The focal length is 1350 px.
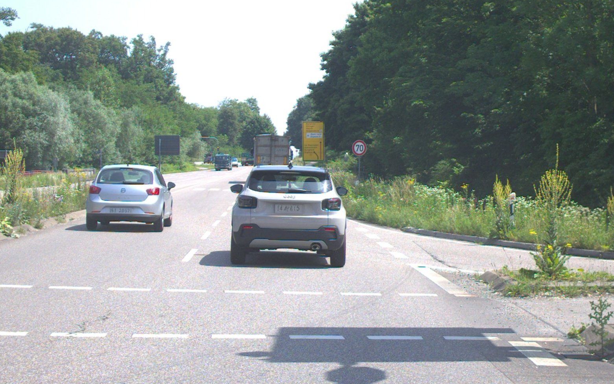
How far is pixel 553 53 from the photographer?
131ft

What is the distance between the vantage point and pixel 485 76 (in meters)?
42.9

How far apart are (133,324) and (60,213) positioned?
18.9m

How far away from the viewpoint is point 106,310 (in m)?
14.3

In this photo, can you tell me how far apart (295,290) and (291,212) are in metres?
2.88

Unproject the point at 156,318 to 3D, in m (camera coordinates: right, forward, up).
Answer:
(-1.55, 13.88, -1.29)

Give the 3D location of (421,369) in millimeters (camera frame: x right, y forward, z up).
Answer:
(889, 10489, -1367)

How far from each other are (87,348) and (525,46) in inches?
1416

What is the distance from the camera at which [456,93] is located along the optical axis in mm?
42750

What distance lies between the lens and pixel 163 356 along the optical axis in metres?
11.0

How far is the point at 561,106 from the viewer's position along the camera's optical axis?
41998 mm

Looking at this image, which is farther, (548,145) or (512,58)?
(548,145)

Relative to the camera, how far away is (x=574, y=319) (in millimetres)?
14349

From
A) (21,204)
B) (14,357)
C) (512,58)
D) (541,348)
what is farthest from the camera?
(512,58)

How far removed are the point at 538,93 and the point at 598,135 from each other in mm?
4361

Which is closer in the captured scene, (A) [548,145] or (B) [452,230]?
(B) [452,230]

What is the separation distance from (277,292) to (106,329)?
431 centimetres

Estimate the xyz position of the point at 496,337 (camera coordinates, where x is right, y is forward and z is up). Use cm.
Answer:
(180, 1277, -136)

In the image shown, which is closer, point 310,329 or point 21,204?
point 310,329

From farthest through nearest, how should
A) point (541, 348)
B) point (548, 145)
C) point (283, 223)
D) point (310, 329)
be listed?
point (548, 145), point (283, 223), point (310, 329), point (541, 348)

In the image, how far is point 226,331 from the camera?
42.0 feet

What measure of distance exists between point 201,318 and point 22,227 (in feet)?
43.9

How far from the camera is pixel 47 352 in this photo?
11.1 m
